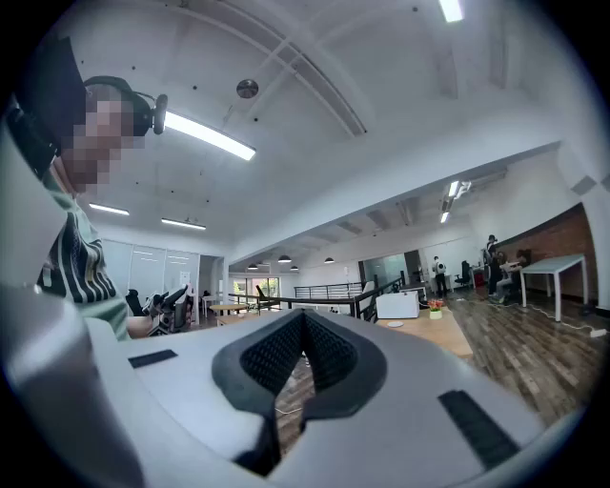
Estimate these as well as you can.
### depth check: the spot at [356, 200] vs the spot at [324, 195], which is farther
spot at [324, 195]

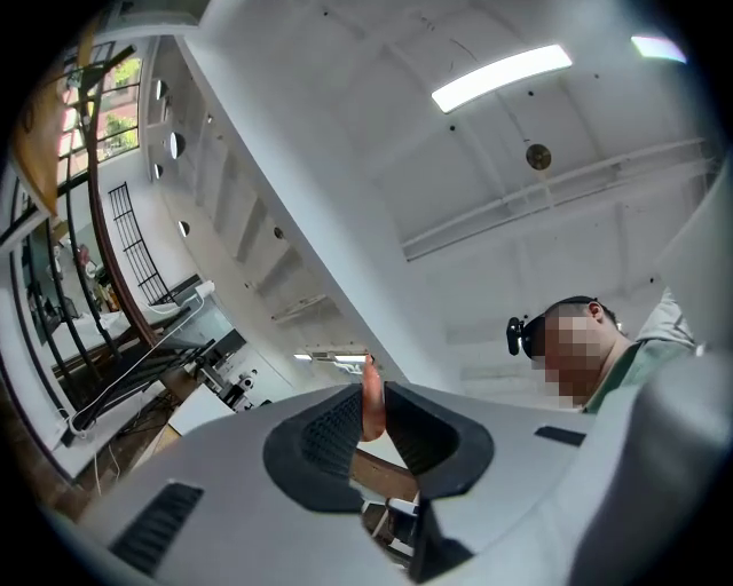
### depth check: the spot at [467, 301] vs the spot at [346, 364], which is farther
spot at [346, 364]

